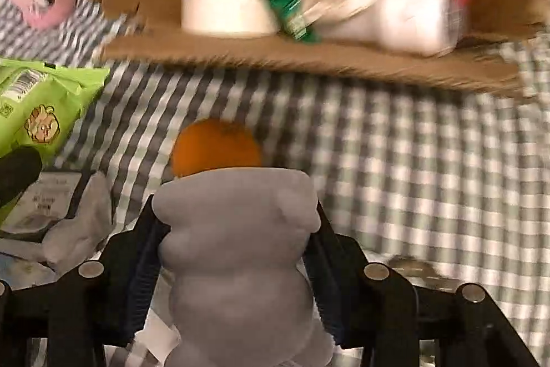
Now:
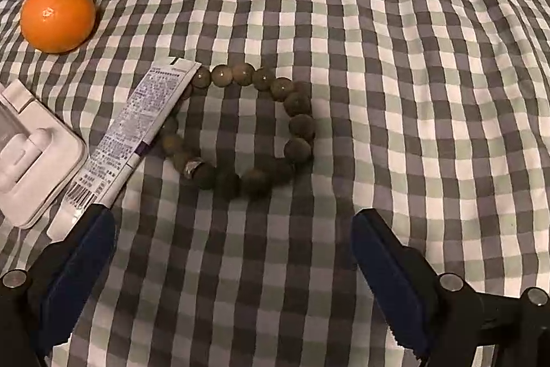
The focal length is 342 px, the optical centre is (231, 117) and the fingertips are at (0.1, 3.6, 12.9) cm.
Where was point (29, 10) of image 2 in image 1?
[189, 151]
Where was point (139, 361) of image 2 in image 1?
out of view
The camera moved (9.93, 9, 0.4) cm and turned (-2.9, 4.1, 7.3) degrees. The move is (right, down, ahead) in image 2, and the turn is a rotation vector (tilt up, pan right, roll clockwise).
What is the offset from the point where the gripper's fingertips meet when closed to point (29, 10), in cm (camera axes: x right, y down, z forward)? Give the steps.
Same point in image 1: (189, 151)
Lens distortion: too large to triangulate
Estimated depth ≈ 19.4 cm
Right of the camera ≈ -13.7 cm
Down from the camera ≈ -7.2 cm
From the fingertips = (right, down, depth) - fingertips = (-13.7, -7.2, 19.4) - (0.1, 3.6, 12.9) = (-13.8, -10.8, 6.5) cm
Would the fingertips close on that exact spot? no
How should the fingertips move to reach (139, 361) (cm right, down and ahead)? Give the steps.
Same point in image 1: out of view, so can't triangulate
Estimated depth ≈ 11.4 cm
Right of the camera ≈ -3.9 cm
Down from the camera ≈ 10.3 cm
From the fingertips = (right, down, depth) - fingertips = (-3.9, 10.3, 11.4) - (0.1, 3.6, 12.9) = (-4.0, 6.7, -1.5) cm
Would the fingertips close on that exact spot? no
